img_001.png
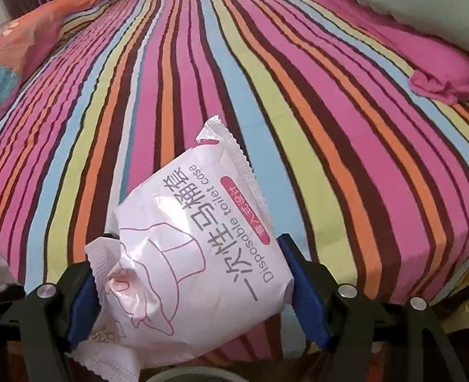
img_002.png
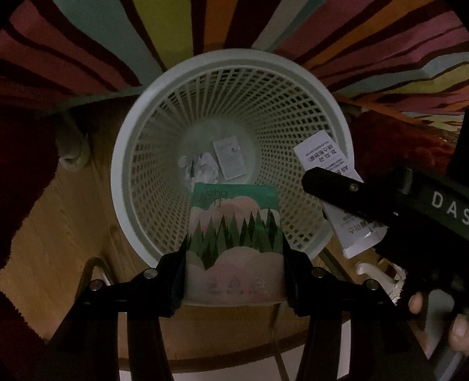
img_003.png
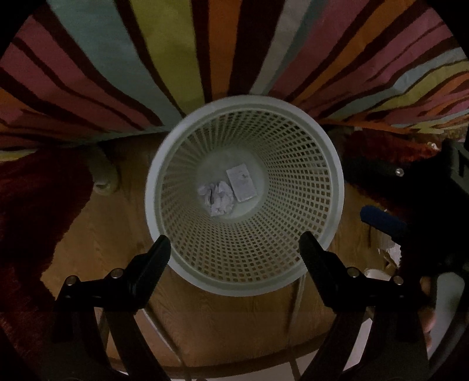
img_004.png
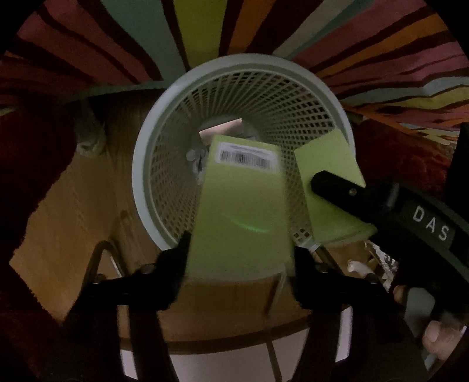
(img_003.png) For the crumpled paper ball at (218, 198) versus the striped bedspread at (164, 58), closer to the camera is the striped bedspread.
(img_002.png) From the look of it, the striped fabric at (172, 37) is 9.9 centimeters from the camera.
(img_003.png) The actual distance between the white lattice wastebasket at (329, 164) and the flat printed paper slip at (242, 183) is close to 21.4 centimeters.
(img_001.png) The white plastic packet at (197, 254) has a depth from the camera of 8.9 centimeters.
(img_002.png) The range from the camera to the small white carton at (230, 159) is 36.4 centimeters.
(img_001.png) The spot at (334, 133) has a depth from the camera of 28.8 centimeters.
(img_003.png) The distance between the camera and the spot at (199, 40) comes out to 8.1 centimeters.
